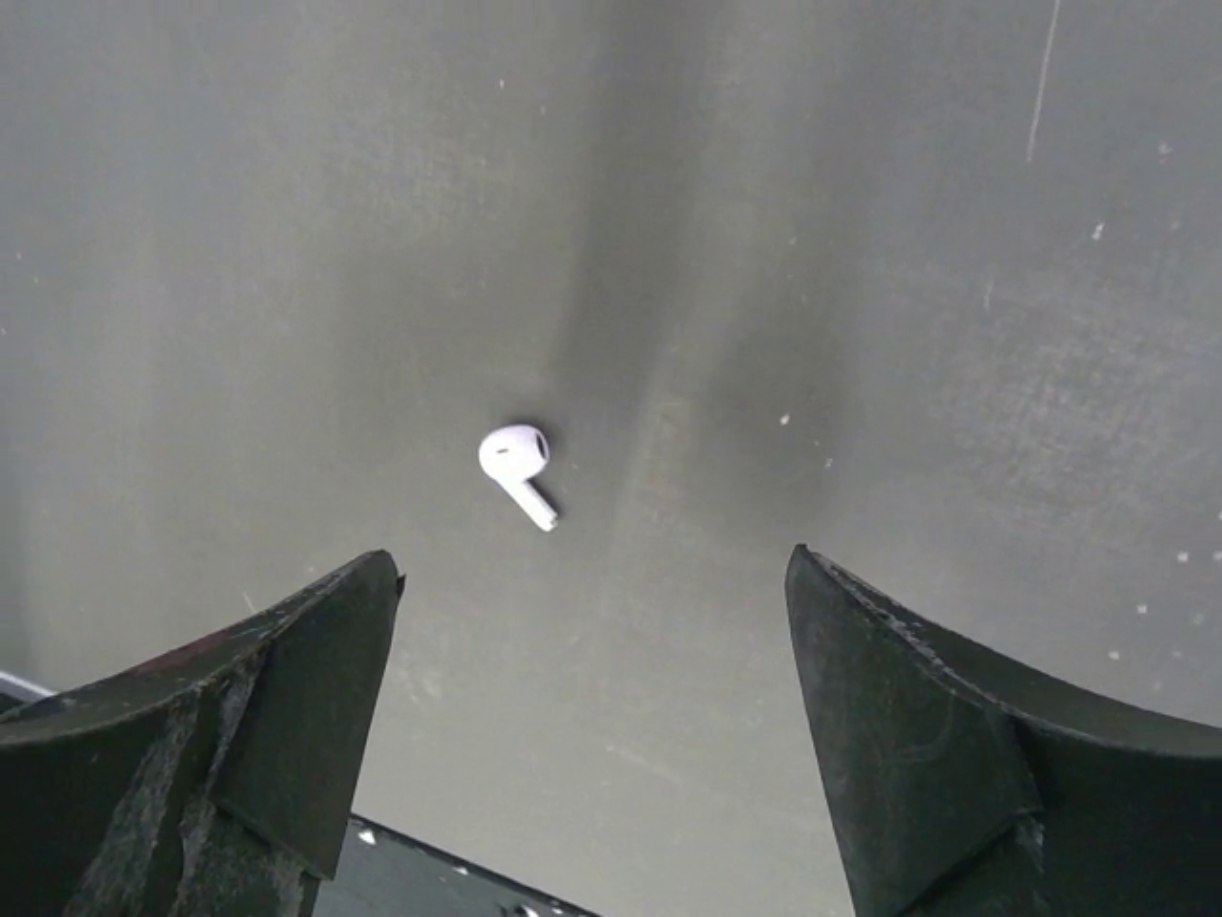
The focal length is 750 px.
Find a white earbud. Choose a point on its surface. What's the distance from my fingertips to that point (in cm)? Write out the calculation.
Where the fingertips would meet: at (591, 566), depth ≈ 14.9 cm
White earbud: at (516, 453), depth ≈ 20.3 cm
Forward = object depth - fingertip depth = 20.3 - 14.9 = 5.4 cm
Right of the fingertips ≈ -2.2 cm
Down from the fingertips ≈ -2.3 cm
Distance = √(forward² + right² + down²) = √(5.4² + (-2.2)² + (-2.3)²) = 6.3 cm
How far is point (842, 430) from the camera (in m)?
0.19
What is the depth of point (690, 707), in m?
0.23
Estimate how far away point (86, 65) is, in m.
0.21
